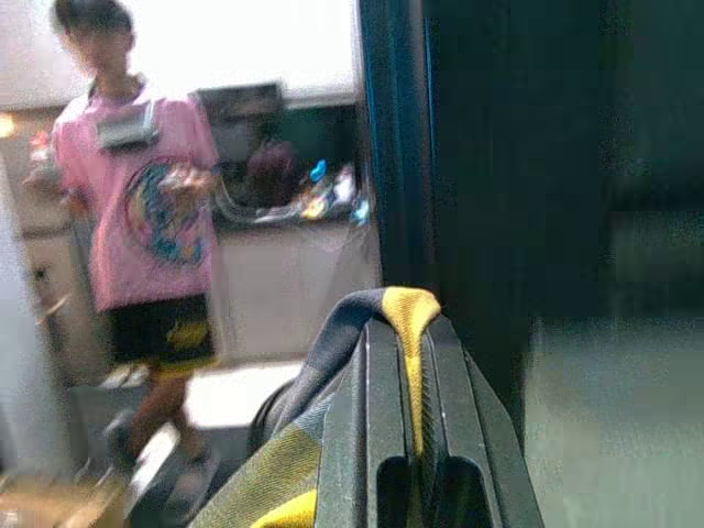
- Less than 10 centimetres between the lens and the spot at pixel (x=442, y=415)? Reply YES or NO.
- YES
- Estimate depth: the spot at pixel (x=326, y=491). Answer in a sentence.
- The spot at pixel (x=326, y=491) sits 6.5 centimetres from the camera.
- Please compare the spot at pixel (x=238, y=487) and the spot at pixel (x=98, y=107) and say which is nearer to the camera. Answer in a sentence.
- Of the two, the spot at pixel (x=238, y=487) and the spot at pixel (x=98, y=107), the one nearest the camera is the spot at pixel (x=238, y=487).
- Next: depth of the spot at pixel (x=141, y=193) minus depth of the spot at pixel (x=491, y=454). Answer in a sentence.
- The additional distance from the camera to the spot at pixel (x=141, y=193), beyond the spot at pixel (x=491, y=454), is 108.4 centimetres.
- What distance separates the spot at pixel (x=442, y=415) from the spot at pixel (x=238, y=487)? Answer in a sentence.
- In the real scene, the spot at pixel (x=442, y=415) and the spot at pixel (x=238, y=487) are separated by 6.9 centimetres, point to point.
